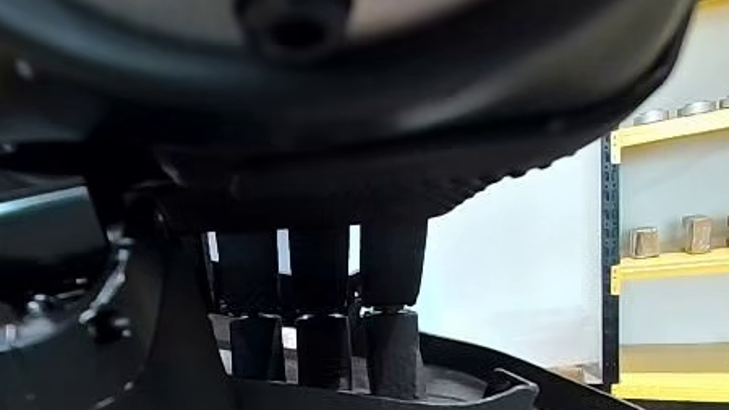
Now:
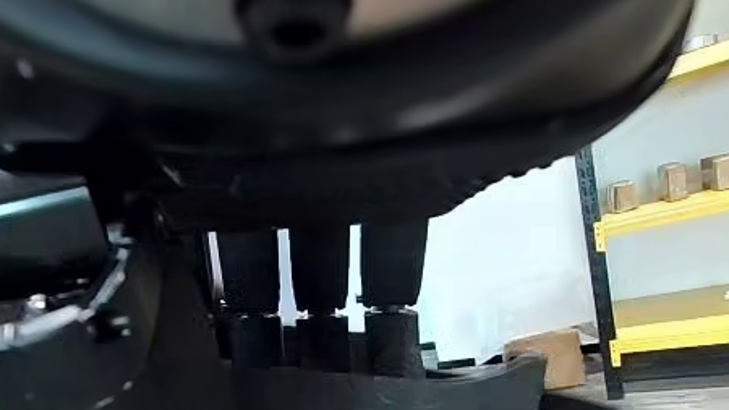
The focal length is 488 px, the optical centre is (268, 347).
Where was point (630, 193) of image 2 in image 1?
[653, 240]
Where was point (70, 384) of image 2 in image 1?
on the gripper
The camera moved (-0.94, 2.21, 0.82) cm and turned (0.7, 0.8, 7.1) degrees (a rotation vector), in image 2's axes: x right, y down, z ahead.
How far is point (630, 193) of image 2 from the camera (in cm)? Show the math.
In image 1: (653, 240)
Lens distortion: small
With the camera's turn undone = (653, 240) rotated by (-0.7, -0.8, -7.1) degrees = (625, 202)
Shift in y = 202 - 193 = 9 px, too small to triangulate
Estimated depth ≈ 140.6 cm
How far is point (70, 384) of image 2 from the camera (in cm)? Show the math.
In image 1: it moves with the camera, so can't triangulate
Estimated depth ≈ 6.1 cm
